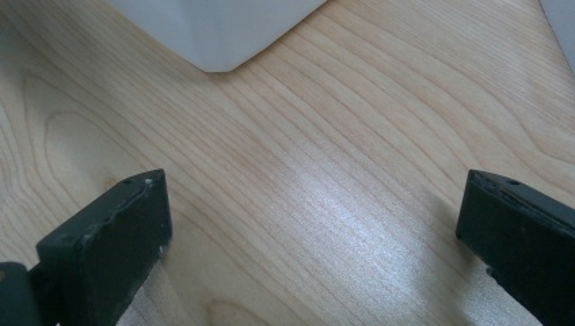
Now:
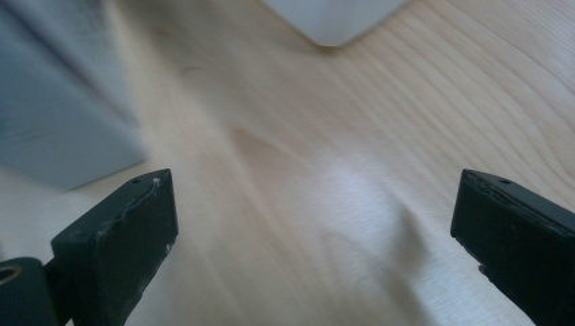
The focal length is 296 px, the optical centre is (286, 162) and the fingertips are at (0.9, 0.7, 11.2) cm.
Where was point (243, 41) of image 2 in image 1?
[123, 76]
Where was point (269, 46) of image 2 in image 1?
[151, 79]
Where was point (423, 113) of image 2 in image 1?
[331, 135]
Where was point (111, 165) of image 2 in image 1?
out of view
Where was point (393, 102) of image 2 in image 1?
[296, 126]
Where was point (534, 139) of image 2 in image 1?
[458, 151]
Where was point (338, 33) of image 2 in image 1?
[220, 55]
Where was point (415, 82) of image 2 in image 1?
[321, 101]
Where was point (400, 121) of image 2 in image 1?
[304, 148]
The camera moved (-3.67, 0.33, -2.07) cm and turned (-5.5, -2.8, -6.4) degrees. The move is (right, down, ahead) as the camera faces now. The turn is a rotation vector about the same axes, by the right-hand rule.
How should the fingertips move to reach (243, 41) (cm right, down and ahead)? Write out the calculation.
Same point in image 1: (123, 76)
Lens distortion: small
Without the rotation = (123, 76) rotated by (5.5, 2.8, 6.4) degrees = (148, 30)
Shift in x = 148 - 243 = -95 px
Pixels from centre = 148 - 286 = -138 px
Depth = (focal length * move right - pixels from centre * move ahead) / shift = (296 * (-3.67) - (-138) * (-2.07)) / (-95) = (-1086.32 - 285.66) / (-95) = -1371.98 / (-95) = 14.4 cm
Right of the camera = (x - centre x) * depth / focal length = (243 - 286) * 14.4 / 296 = -2.1 cm
Down from the camera = (y - centre y) * depth / focal length = (41 - 162) * 14.4 / 296 = -5.9 cm
Offset = (right, down, depth) - fingertips = (-2.1, -5.9, 14.4) - (0.9, 0.7, 11.2) = (-3.0, -6.6, 3.2) cm
Between the fingers? no
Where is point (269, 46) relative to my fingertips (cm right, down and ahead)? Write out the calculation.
Same point in image 1: (151, 79)
Lens distortion: small
Without the rotation = (151, 79) rotated by (5.5, 2.8, 6.4) degrees = (176, 35)
Shift in x = 176 - 269 = -93 px
Pixels from centre = 176 - 286 = -110 px
Depth = (focal length * move right - pixels from centre * move ahead) / shift = (296 * (-3.67) - (-110) * (-2.07)) / (-93) = (-1086.32 - 227.7) / (-93) = -1314.02 / (-93) = 14.1 cm
Right of the camera = (x - centre x) * depth / focal length = (269 - 286) * 14.1 / 296 = -0.8 cm
Down from the camera = (y - centre y) * depth / focal length = (46 - 162) * 14.1 / 296 = -5.5 cm
Offset = (right, down, depth) - fingertips = (-0.8, -5.5, 14.1) - (0.9, 0.7, 11.2) = (-1.7, -6.2, 2.9) cm
Between the fingers? no
